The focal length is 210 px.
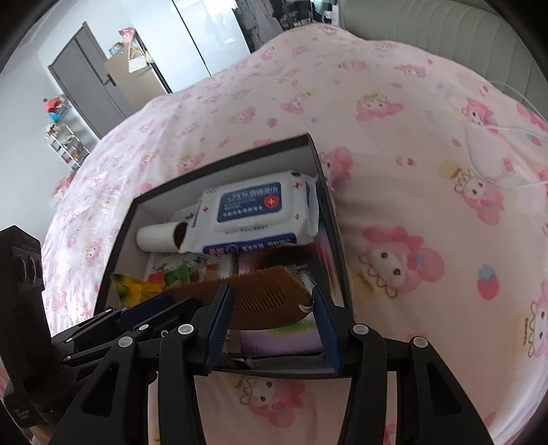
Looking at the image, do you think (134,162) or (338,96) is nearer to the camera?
(338,96)

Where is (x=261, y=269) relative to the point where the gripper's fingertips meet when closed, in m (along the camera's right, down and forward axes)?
(-0.012, 0.001, 0.092)

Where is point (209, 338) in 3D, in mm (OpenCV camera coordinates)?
(-24, 41, 72)

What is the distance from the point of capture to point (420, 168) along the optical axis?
0.651ft

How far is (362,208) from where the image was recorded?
0.22m

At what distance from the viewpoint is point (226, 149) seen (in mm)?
432

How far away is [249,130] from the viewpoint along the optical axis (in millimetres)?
443

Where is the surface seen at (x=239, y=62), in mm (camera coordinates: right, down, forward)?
(-163, -871, 796)

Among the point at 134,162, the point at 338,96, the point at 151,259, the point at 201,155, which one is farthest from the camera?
the point at 134,162

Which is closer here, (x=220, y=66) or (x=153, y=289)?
(x=153, y=289)

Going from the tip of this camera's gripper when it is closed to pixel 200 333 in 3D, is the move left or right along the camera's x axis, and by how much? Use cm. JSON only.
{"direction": "left", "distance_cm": 2.9}

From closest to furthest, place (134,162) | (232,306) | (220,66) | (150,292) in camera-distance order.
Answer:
(232,306), (150,292), (134,162), (220,66)

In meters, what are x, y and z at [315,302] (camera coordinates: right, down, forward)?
(0.024, 0.037, 0.108)

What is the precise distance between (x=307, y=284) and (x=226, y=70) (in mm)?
1125

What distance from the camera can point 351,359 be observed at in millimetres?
62

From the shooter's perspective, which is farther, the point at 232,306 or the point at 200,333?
the point at 232,306

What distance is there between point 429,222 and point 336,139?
191 millimetres

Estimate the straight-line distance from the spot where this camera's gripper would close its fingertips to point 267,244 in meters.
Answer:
0.08

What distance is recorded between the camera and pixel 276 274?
0.11 meters

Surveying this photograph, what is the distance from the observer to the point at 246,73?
72.3 centimetres

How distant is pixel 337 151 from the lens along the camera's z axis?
0.910ft

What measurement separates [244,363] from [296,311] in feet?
0.44

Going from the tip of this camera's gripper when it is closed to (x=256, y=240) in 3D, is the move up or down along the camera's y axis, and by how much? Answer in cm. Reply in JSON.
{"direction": "up", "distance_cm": 3.0}

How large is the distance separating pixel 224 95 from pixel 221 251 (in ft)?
2.33

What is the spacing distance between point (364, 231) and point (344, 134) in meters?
0.17

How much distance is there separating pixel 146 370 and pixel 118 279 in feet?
0.68

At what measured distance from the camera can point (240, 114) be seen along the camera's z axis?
1.668ft
